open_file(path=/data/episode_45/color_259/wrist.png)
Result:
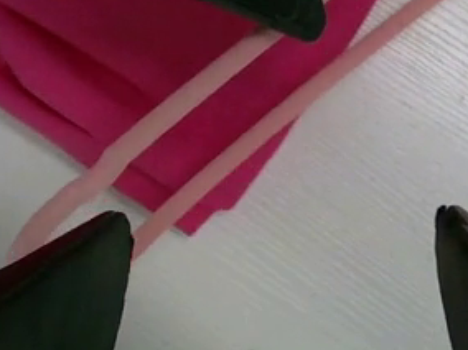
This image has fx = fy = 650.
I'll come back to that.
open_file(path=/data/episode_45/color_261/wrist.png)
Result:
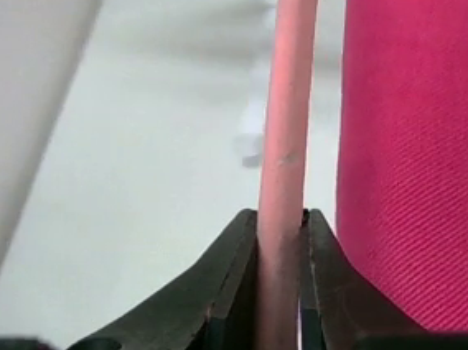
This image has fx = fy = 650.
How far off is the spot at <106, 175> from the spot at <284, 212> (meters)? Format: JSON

{"value_m": 0.712}

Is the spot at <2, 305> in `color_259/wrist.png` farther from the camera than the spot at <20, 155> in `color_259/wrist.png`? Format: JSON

{"value": false}

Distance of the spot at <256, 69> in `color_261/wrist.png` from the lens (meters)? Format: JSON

{"value_m": 0.679}

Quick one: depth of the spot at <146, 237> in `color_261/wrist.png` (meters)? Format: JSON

{"value_m": 0.740}

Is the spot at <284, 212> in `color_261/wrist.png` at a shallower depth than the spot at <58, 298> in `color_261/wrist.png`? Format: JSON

{"value": true}

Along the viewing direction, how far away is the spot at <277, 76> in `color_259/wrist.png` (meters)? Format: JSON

{"value_m": 0.324}

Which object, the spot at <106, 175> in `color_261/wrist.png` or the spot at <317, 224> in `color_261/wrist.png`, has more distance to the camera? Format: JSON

{"value": "spot at <106, 175> in `color_261/wrist.png`"}

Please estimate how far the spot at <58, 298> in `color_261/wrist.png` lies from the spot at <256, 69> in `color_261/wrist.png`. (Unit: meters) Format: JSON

{"value_m": 0.377}

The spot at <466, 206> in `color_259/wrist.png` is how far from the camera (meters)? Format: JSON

{"value_m": 0.349}

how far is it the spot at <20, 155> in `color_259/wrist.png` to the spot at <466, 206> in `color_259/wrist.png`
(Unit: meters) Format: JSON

{"value_m": 0.240}

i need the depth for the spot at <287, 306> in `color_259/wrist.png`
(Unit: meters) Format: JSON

{"value_m": 0.353}

